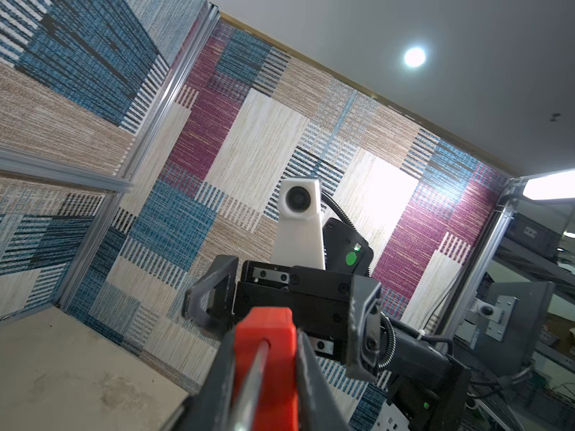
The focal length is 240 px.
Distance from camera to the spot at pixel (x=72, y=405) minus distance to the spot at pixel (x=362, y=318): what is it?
The spot at pixel (x=72, y=405) is farther by 31 cm.
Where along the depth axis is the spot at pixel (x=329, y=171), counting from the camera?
Looks like 73 cm.
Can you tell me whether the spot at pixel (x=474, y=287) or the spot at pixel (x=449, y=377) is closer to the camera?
The spot at pixel (x=449, y=377) is closer.
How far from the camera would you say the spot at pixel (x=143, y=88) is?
I'd estimate 61 cm.
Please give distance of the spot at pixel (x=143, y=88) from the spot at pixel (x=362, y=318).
About 74 cm apart.
